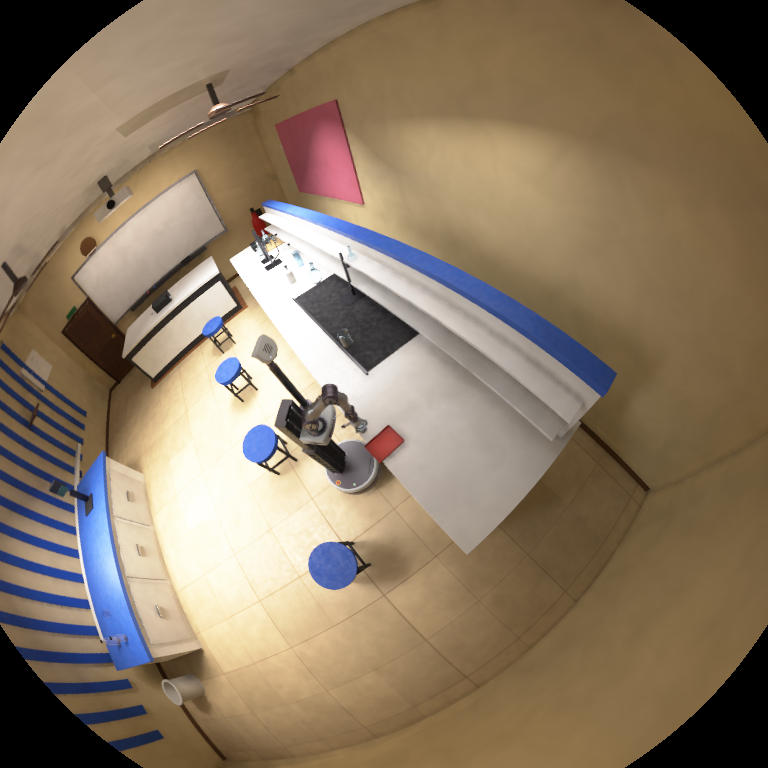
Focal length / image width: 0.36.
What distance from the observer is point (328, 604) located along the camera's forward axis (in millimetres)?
1945

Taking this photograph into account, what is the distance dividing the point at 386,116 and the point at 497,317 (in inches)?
87.90

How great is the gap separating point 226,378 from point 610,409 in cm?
418.4

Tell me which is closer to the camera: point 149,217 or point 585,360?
point 585,360

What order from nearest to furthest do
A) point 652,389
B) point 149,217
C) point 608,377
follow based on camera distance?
point 608,377, point 652,389, point 149,217

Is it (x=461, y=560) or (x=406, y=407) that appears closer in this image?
(x=406, y=407)

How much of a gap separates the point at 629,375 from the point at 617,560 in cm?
171.5

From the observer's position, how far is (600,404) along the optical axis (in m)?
2.000

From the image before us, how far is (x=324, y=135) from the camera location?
242.5cm

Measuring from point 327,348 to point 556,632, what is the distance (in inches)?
130.72

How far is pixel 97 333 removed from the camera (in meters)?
3.538

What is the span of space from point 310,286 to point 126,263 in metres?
4.622

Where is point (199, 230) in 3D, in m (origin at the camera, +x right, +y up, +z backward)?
(-3.842, 3.197, -4.143)

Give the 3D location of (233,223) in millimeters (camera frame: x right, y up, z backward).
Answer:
(-3266, 3483, -4586)

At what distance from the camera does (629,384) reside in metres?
1.591

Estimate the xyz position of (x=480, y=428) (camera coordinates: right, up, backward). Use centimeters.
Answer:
(63.0, -29.0, -169.1)

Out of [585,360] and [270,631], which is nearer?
[585,360]

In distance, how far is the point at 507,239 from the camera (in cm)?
185.4

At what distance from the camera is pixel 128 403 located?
4.037m

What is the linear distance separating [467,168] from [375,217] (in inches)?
68.31

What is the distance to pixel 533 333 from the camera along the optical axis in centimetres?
125.1

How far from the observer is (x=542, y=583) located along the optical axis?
1.703 m

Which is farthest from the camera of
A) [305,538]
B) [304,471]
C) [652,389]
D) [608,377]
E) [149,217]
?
[149,217]
